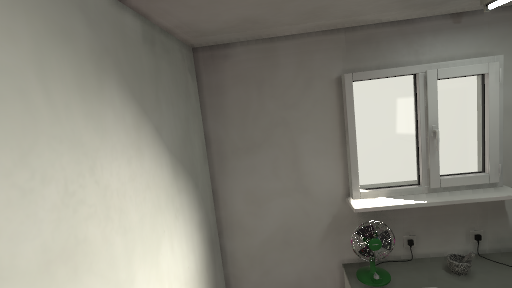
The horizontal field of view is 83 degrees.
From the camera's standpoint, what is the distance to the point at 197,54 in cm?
192.4

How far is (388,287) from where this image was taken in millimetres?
1768

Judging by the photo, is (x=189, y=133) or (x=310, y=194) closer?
(x=189, y=133)

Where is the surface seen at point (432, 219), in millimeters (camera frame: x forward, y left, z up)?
(1988, -1205, -515)

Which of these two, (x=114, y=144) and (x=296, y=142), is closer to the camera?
(x=114, y=144)

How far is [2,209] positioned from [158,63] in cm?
93.3

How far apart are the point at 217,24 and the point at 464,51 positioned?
1.54 metres

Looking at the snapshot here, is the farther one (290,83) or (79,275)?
(290,83)

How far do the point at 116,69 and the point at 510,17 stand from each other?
223.2cm

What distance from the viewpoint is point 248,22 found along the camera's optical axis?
147.6cm

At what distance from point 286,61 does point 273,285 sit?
1594 mm

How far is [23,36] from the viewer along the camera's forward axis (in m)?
0.61

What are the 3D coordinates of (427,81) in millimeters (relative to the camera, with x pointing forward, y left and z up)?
(1765, -1040, 379)

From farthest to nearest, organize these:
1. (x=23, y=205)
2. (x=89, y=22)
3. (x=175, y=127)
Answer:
(x=175, y=127) > (x=89, y=22) > (x=23, y=205)

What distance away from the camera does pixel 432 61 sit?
6.033 ft

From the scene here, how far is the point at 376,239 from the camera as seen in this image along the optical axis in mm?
1762

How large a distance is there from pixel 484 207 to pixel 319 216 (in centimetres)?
109.5

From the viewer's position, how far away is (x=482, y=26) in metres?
1.79

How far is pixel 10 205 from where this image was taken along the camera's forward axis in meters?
0.54

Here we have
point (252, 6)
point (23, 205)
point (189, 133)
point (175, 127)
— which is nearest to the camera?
point (23, 205)

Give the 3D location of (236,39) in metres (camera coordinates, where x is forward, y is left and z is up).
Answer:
(1.827, 0.122, 0.656)

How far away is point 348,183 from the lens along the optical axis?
198.8cm

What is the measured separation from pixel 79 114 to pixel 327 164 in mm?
1560
